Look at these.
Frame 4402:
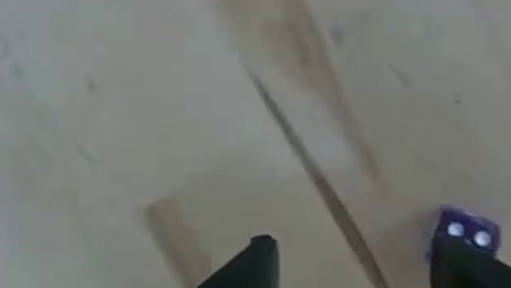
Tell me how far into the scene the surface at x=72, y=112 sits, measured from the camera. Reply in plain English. That's 0.148m.
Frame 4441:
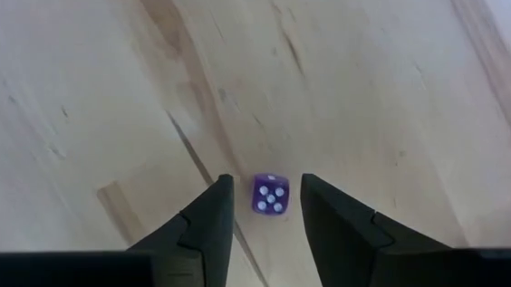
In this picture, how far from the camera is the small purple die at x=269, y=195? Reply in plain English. 0.119m.
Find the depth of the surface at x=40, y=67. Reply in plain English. 0.114m from the camera.
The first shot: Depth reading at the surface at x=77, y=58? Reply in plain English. Approximately 0.148m.
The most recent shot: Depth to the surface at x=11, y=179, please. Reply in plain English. The depth is 0.120m.
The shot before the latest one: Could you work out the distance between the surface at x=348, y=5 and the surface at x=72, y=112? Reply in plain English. It's about 0.076m.
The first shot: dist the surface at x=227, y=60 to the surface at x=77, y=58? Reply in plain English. Close to 0.040m.
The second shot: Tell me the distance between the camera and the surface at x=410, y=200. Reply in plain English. Maybe 0.126m.
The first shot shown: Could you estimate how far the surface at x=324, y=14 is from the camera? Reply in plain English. I'd estimate 0.131m.
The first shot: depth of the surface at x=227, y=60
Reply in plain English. It's roughly 0.137m from the lens.
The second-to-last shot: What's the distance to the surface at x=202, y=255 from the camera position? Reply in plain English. The surface at x=202, y=255 sits about 0.139m away.
